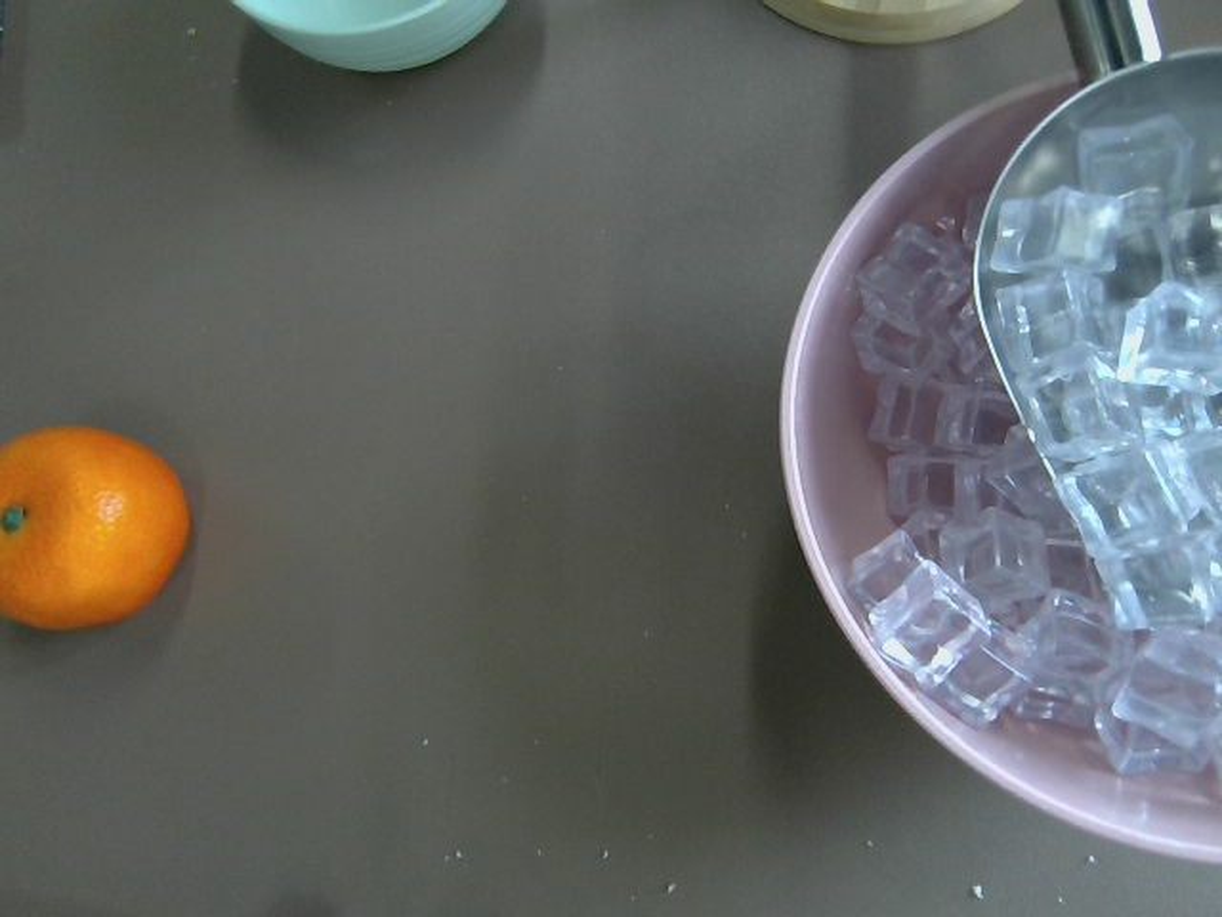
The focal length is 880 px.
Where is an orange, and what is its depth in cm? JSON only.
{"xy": [96, 520], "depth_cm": 29.5}
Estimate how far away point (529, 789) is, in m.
0.311
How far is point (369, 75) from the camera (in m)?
0.381
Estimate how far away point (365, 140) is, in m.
0.375
